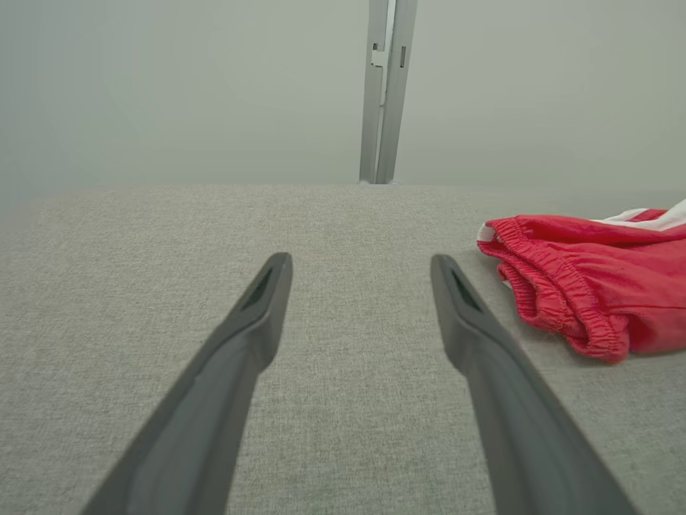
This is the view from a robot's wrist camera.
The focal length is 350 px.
Depth estimate for the surface at (x=184, y=125), please. Reply in plain English. That's 0.663 meters.
Depth estimate for the surface at (x=618, y=270), please. Reply in plain English. That's 0.221 meters.
Depth estimate for the surface at (x=684, y=418), please. Reply in plain English. That's 0.191 meters.
Depth estimate for the surface at (x=631, y=262), please. Reply in plain English. That's 0.234 meters.
Depth estimate for the surface at (x=431, y=182), please. Reply in plain English. That's 0.774 meters.
Depth estimate for the surface at (x=256, y=262), please. Reply in plain English. That's 0.285 meters.
So how far is the surface at (x=519, y=161) from the surface at (x=184, y=125)? Reply in plain English. Around 0.707 meters, point to point.
Check: the surface at (x=519, y=161) nearer than 0.5 meters to camera? (Y/N) N.
